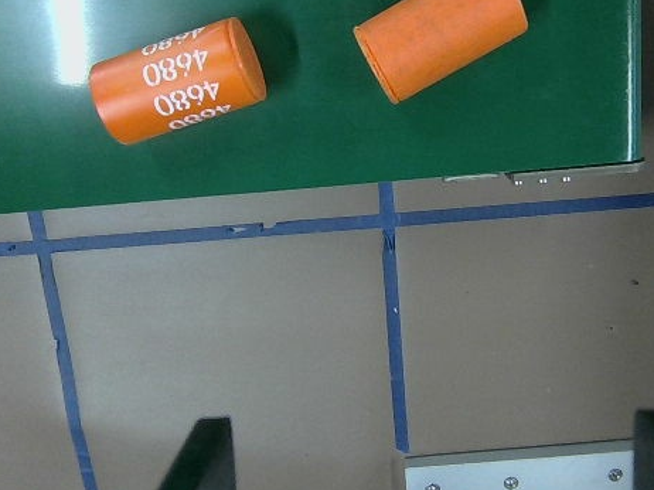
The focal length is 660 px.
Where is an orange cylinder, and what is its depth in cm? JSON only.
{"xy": [181, 81], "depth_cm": 34.3}
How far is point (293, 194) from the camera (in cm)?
45.8
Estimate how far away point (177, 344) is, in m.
0.485
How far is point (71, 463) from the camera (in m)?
0.509
